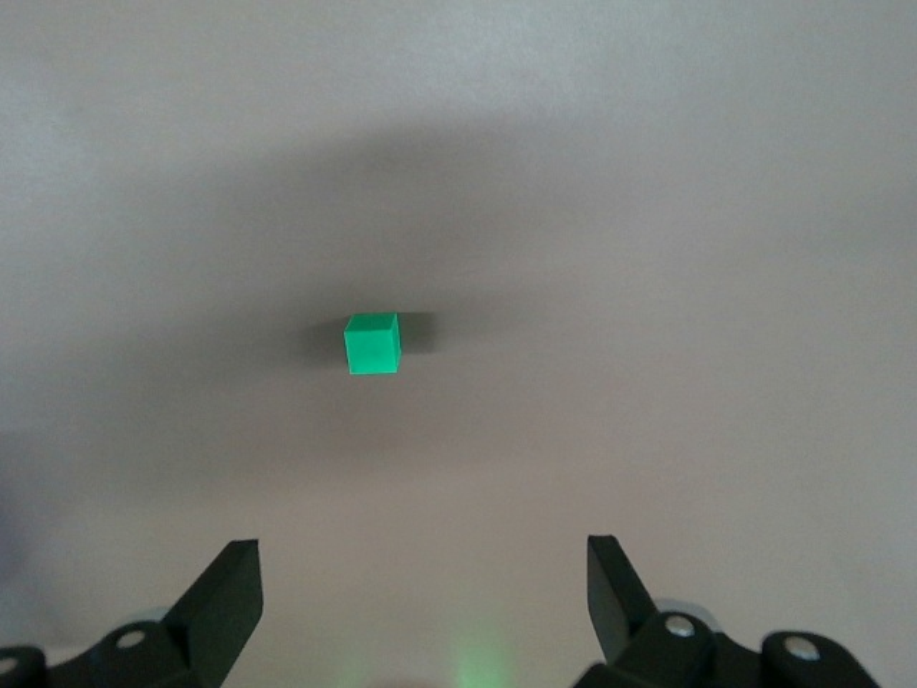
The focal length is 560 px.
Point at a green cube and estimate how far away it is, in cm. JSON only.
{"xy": [370, 333], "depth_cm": 39.6}
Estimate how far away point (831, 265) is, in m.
0.41
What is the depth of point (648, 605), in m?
0.12
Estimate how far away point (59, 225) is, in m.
0.40
